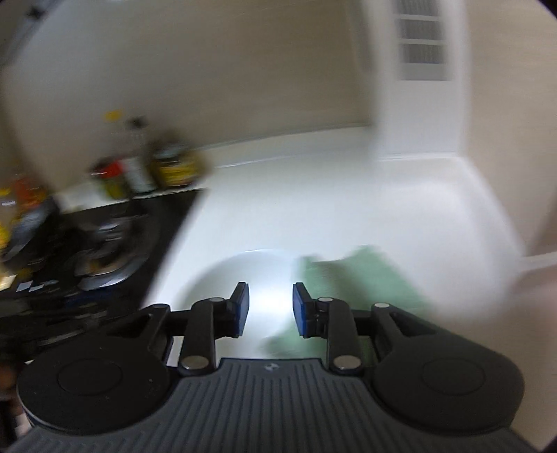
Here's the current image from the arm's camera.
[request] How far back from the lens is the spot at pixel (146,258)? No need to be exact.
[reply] 42 cm.
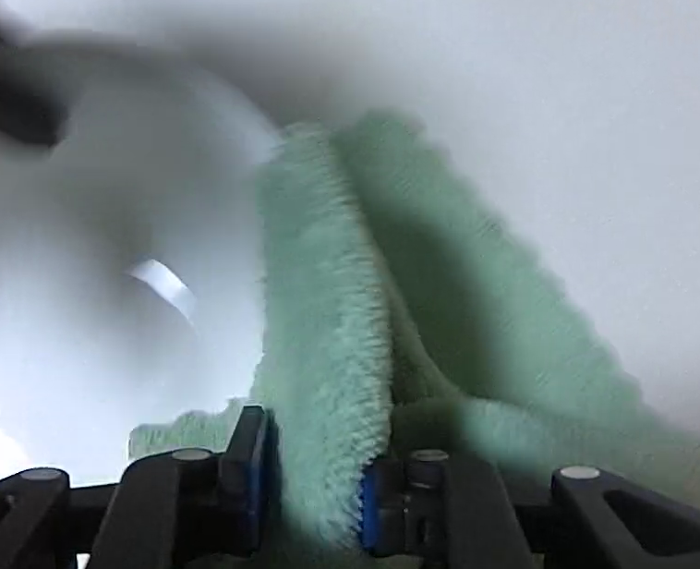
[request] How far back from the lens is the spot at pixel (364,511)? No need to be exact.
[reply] 10 cm.
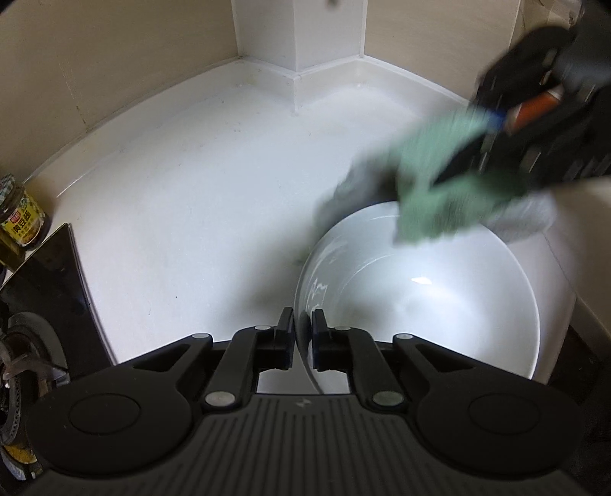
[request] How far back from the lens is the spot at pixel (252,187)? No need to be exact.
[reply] 30 cm.
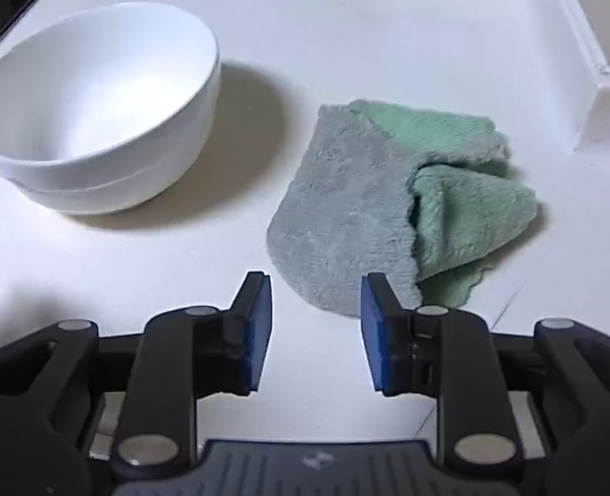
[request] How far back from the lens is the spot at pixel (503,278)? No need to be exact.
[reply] 28 cm.
